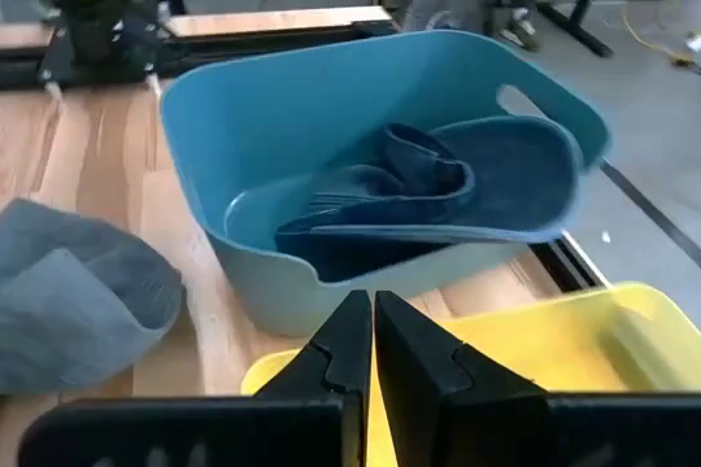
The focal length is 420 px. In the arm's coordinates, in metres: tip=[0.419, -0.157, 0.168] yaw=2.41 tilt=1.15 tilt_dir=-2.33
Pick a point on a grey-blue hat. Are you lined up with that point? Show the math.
Grey-blue hat: pixel (33, 299)
Where the gripper would land if lowered straight down: below the picture
Gap right in the picture ≈ -0.151 m
Gap up in the picture ≈ 0.054 m
Picture right, in the arm's axes = (cos(yaw), sin(yaw)) = (cos(2.41), sin(2.41)) = (-0.744, 0.668)
Picture up, in the arm's axes = (-sin(yaw), cos(yaw)) = (-0.668, -0.744)
Move = gap right × picture right + gap up × picture up = -0.151 × (-0.744, 0.668) + 0.054 × (-0.668, -0.744) = (0.076, -0.141) m
Goal = tip + move = (0.419, -0.157) + (0.076, -0.141) = (0.495, -0.298) m
Length of the move = √(0.076² + (-0.141)²) = 0.160 m
Lined up (within 0.02 m)? 0.160 ≥ 0.02, so no
